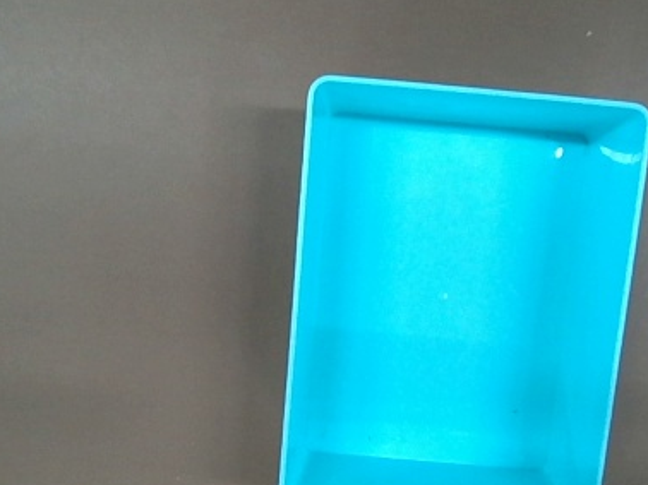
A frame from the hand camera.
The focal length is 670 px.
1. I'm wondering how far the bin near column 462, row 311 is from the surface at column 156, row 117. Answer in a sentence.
The straight-line distance between the surface at column 156, row 117 and the bin near column 462, row 311 is 12 inches.
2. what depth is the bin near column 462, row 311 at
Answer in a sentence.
Along the camera's viewing axis, the bin near column 462, row 311 is 22 inches out.
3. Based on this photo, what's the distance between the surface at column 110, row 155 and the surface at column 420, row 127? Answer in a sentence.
The surface at column 110, row 155 and the surface at column 420, row 127 sit about 10 inches from each other.
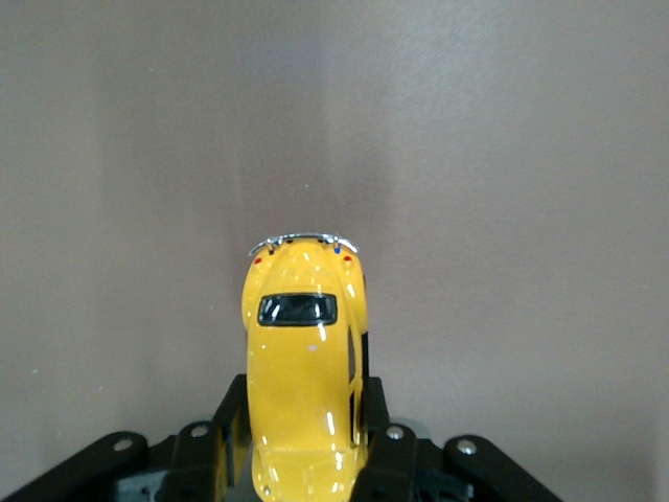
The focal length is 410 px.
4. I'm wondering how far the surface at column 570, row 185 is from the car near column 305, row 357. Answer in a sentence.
The straight-line distance between the car near column 305, row 357 and the surface at column 570, row 185 is 6 inches.
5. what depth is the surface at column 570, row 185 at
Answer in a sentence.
Along the camera's viewing axis, the surface at column 570, row 185 is 7 inches out.
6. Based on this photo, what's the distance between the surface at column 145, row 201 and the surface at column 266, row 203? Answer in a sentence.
The surface at column 145, row 201 and the surface at column 266, row 203 sit about 2 inches from each other.
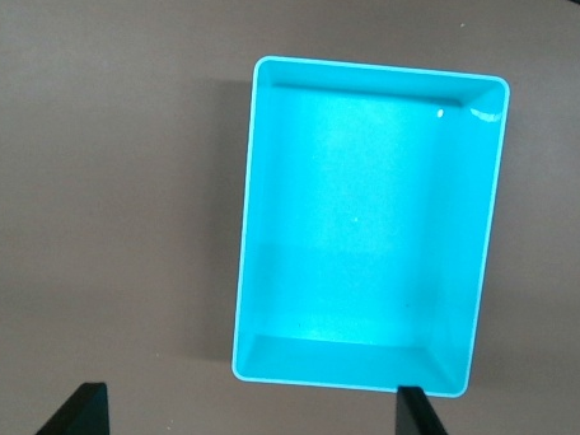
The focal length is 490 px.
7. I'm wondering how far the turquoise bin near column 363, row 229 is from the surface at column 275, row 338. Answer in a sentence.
The straight-line distance between the surface at column 275, row 338 and the turquoise bin near column 363, row 229 is 7 inches.
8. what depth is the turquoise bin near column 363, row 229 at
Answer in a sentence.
Along the camera's viewing axis, the turquoise bin near column 363, row 229 is 23 inches out.
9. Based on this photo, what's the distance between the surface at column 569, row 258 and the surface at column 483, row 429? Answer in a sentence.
The surface at column 569, row 258 and the surface at column 483, row 429 sit about 9 inches from each other.
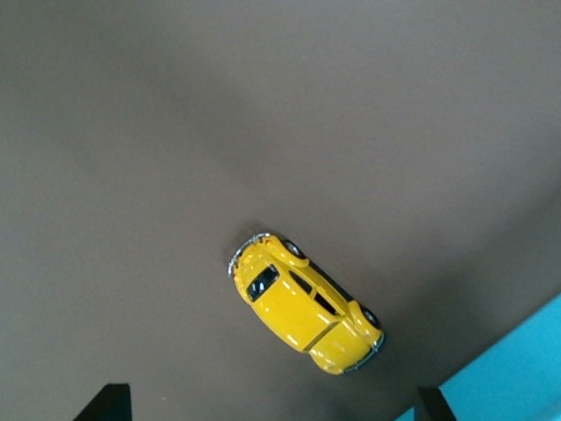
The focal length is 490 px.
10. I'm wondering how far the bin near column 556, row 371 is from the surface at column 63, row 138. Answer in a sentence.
The straight-line distance between the surface at column 63, row 138 and the bin near column 556, row 371 is 13 inches.
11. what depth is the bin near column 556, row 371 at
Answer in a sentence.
Along the camera's viewing axis, the bin near column 556, row 371 is 9 inches out.
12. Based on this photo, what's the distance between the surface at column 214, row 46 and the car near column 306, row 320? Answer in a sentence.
The surface at column 214, row 46 and the car near column 306, row 320 sit about 7 inches from each other.
